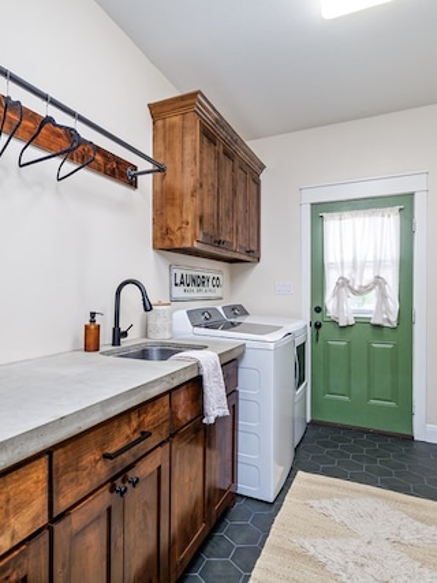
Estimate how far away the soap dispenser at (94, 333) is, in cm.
174.1
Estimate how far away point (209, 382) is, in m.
1.60
